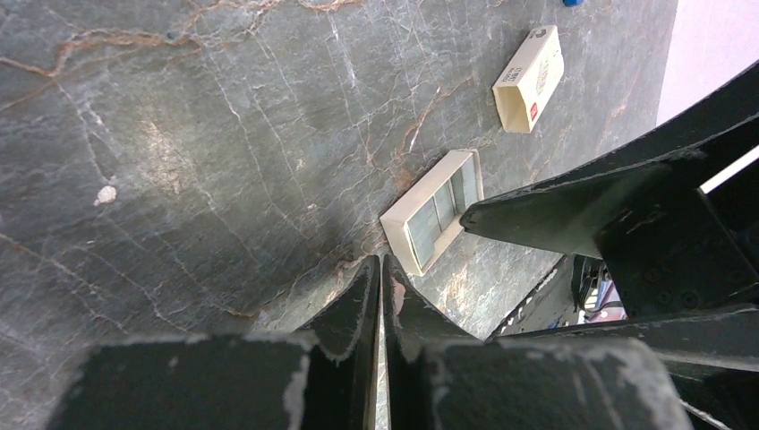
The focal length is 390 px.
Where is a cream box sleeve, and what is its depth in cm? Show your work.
Location: (531, 80)
Edge pixels: (503, 125), (557, 31)
Apparent size = √((557 - 503)² + (125 - 31)²) = 108 px
Physical size ≈ 6.0 cm
Depth = focal length × physical size / apparent size = 390 × 6.0 / 108 = 21.7 cm
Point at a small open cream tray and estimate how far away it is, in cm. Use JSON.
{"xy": [434, 210], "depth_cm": 16.3}
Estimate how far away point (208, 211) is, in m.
0.104
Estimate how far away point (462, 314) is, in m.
0.232
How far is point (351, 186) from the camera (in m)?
0.142
